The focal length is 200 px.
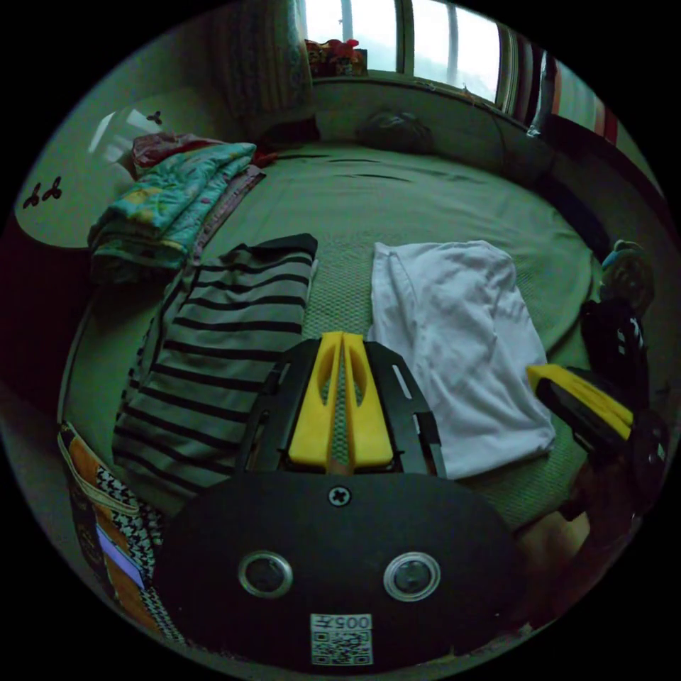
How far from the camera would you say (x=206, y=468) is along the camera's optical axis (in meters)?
0.165

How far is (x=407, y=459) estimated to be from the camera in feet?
0.198

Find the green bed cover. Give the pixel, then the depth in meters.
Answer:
[396,199], 0.392 meters

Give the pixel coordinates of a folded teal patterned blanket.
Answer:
(170, 206)

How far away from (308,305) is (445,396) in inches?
8.06

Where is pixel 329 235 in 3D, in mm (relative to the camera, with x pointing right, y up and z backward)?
(-24, 199, -325)

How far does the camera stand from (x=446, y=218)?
35.8 centimetres

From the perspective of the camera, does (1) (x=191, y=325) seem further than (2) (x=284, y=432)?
Yes

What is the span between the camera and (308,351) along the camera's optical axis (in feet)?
0.343

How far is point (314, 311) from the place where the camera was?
9.95 inches

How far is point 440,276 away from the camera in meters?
0.245

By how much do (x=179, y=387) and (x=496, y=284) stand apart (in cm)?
47.3

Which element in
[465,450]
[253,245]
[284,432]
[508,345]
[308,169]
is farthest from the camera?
[308,169]

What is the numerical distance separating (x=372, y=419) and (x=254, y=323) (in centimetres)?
18.2

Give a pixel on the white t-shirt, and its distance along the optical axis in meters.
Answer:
(458,347), 0.230 meters

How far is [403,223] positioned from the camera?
0.341 metres

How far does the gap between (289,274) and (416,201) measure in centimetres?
39.0

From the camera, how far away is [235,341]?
0.207 m

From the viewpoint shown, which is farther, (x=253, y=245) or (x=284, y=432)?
(x=253, y=245)

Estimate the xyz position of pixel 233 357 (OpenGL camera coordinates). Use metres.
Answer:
(-0.122, -0.012, -0.201)
